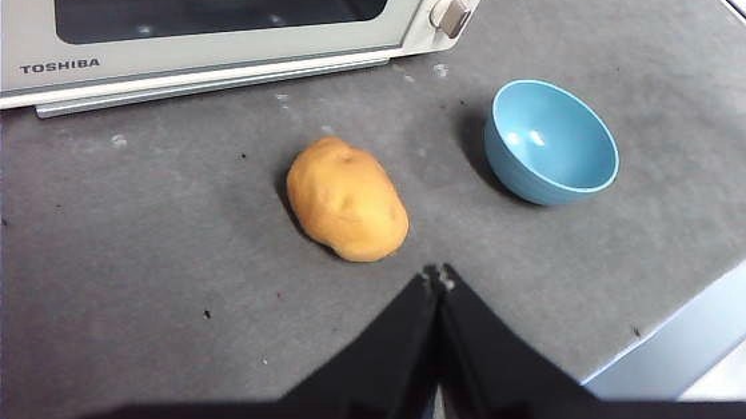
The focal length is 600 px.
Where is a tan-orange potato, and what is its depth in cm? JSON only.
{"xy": [348, 198], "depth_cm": 39.5}
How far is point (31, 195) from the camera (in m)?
0.363
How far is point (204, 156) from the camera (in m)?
0.427
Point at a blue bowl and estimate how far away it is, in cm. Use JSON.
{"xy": [550, 142], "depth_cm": 56.2}
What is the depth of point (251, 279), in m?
0.386
